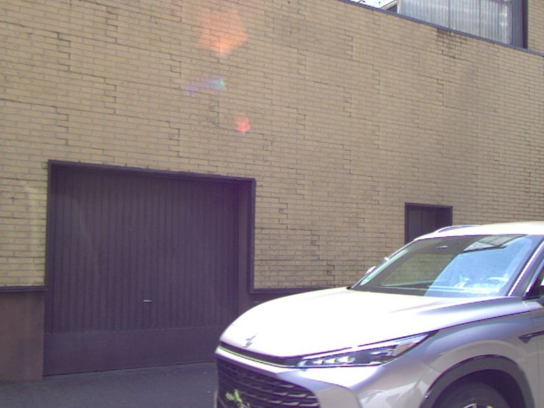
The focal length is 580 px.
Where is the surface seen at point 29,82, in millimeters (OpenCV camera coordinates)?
(-2408, -1156, 5764)

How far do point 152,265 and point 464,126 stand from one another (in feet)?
17.0

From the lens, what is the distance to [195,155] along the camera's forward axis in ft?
21.8

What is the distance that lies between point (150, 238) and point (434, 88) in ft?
15.4

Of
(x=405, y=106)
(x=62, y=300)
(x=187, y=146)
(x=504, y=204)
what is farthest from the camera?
(x=504, y=204)

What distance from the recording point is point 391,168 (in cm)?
809

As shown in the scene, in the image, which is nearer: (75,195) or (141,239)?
(75,195)

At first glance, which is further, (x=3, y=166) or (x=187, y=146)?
(x=187, y=146)

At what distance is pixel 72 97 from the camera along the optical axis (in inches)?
235

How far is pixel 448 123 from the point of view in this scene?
342 inches

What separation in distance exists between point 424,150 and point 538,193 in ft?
8.56

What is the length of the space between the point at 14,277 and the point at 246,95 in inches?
128

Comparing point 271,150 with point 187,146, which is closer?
point 187,146

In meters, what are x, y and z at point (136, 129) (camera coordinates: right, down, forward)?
(-1.48, -0.78, 6.32)

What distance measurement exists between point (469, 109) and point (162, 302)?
17.8 ft

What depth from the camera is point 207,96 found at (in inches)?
266

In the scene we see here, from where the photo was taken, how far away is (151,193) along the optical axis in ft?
22.2

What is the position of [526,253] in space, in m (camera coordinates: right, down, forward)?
(2.28, 0.43, 5.21)

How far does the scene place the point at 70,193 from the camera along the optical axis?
630 cm

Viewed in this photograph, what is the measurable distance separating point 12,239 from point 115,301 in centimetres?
134

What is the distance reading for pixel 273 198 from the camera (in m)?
7.14

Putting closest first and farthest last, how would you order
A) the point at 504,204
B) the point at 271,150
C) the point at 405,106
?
1. the point at 271,150
2. the point at 405,106
3. the point at 504,204

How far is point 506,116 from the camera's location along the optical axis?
31.0 ft
